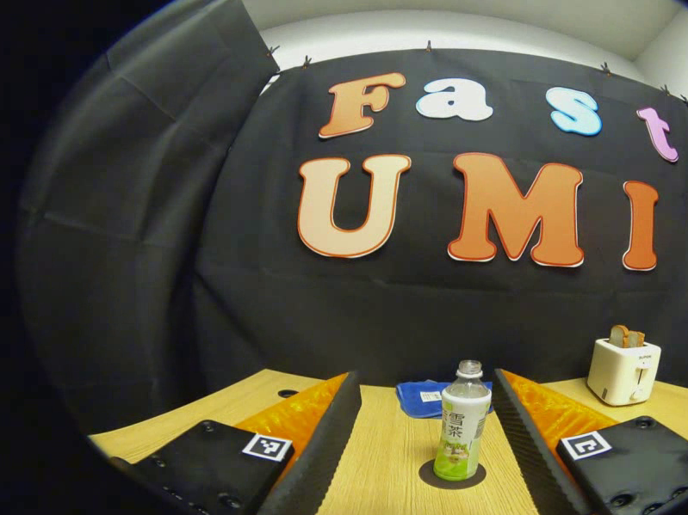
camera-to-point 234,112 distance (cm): 87.3
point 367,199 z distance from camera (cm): 68.5
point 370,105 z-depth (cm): 80.8
